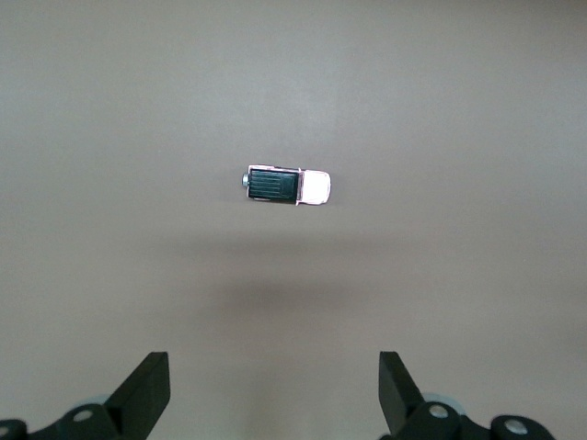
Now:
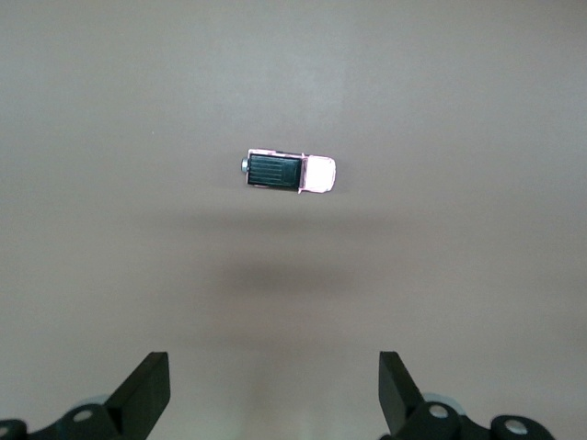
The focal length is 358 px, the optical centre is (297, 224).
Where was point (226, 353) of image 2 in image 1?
[229, 362]
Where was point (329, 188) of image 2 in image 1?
[325, 200]
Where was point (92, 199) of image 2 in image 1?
[101, 214]
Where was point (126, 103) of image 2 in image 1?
[135, 124]
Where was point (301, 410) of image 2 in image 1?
[302, 418]
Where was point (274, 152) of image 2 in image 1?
[273, 168]
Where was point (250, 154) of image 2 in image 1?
[250, 170]
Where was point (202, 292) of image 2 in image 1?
[205, 302]
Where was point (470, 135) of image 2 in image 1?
[455, 149]
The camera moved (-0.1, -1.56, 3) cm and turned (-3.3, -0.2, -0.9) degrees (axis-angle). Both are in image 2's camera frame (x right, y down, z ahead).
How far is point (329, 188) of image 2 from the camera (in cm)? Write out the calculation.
Match in image 1: (325, 200)
Lens distortion: small
Without the rotation = (325, 200) rotated by (3.3, 0.2, 0.9) degrees = (327, 180)
Disparity in y = 180 − 188 = -8 px, too small to triangulate
Depth ≈ 51.0 cm
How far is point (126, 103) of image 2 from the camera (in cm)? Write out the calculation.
Match in image 1: (135, 124)
Lens distortion: small
Without the rotation = (135, 124) rotated by (3.3, 0.2, 0.9) degrees = (135, 99)
Disparity in x = 135 − 126 = 9 px, too small to triangulate
Depth ≈ 49.3 cm
